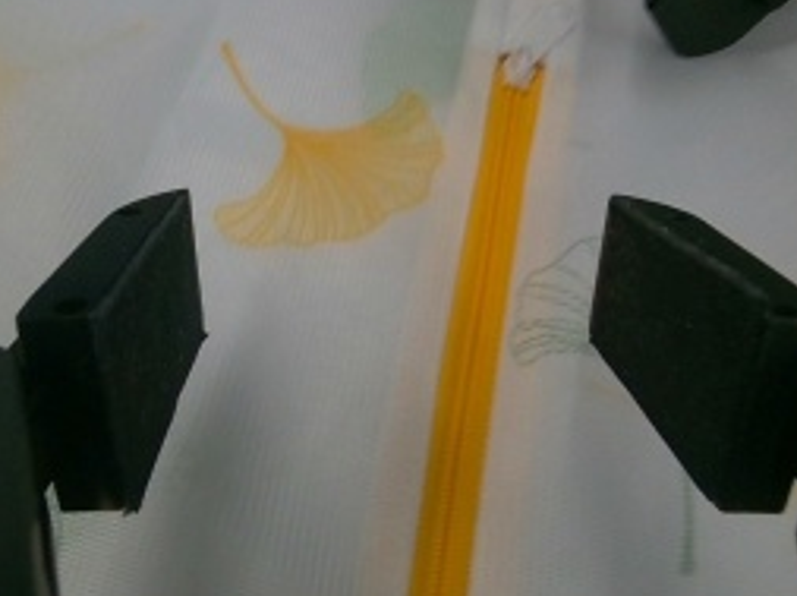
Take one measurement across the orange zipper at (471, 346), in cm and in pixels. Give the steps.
Real size ≈ 1.1 cm
Opposite edges: (445, 343), (502, 351)
Size in pixels = √((502 − 445)² + (351 − 343)²) = 58 px
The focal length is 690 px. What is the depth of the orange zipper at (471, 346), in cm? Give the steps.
Depth = focal length × real size / size in pixels = 690 × 1.1 / 58 = 13.1 cm
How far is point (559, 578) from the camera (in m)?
0.114
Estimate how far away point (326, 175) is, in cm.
14.9
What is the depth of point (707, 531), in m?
0.120
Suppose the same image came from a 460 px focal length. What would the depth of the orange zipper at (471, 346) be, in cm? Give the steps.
Depth = focal length × real size / size in pixels = 460 × 1.1 / 58 = 8.7 cm
